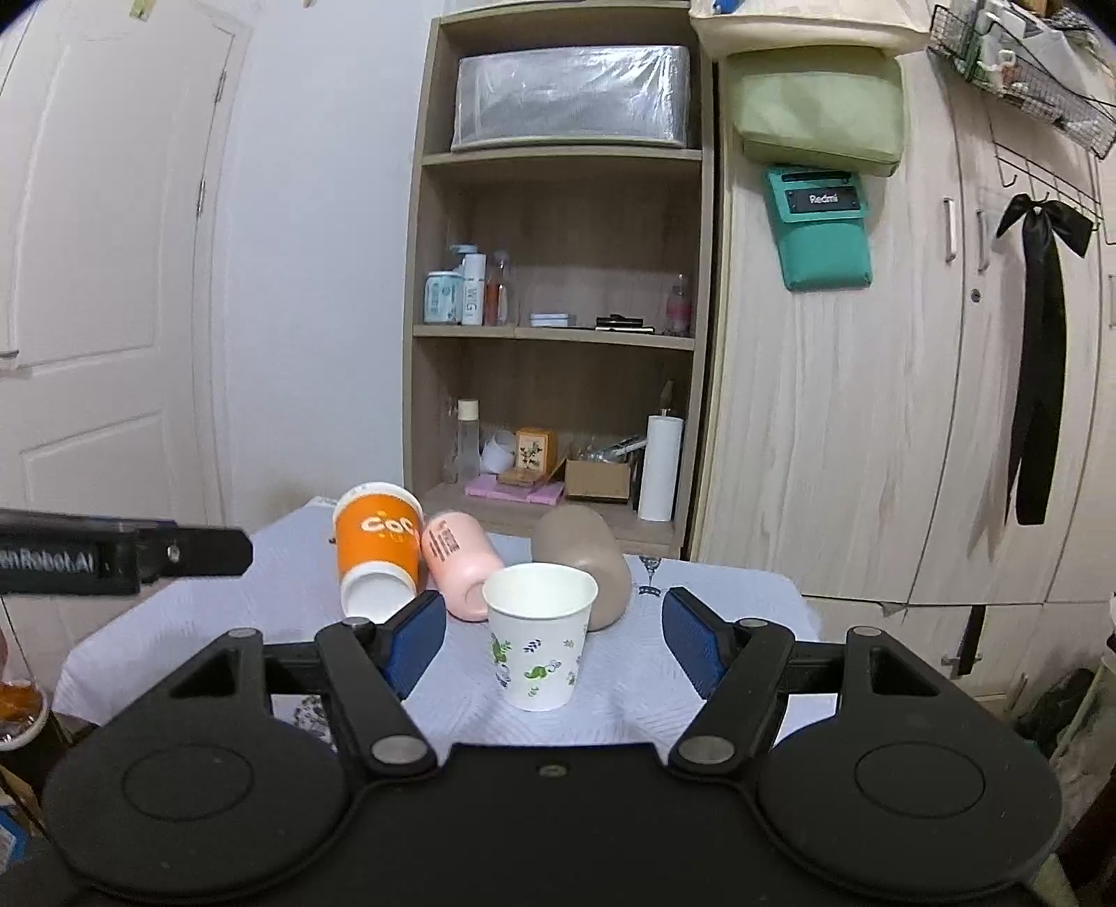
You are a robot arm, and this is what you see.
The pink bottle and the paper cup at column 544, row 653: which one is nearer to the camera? the paper cup
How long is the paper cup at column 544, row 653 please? 9.8 centimeters
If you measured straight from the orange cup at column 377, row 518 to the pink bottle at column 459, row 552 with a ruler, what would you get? 8.4 centimeters
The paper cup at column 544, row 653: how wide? 5.7 centimeters
